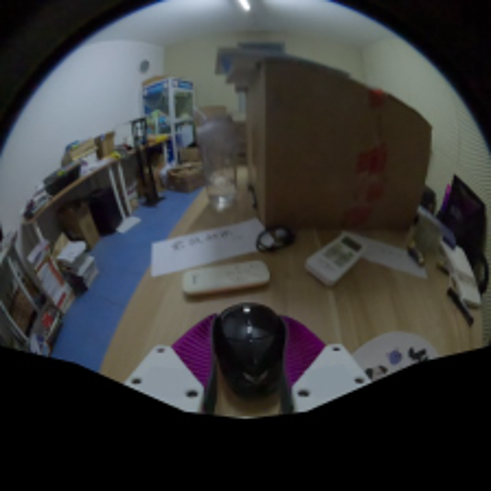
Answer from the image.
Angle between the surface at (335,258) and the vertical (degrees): 89
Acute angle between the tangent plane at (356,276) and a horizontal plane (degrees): 0
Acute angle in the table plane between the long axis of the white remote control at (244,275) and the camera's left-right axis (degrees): 11
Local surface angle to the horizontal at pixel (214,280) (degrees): 1
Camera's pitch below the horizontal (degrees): 38
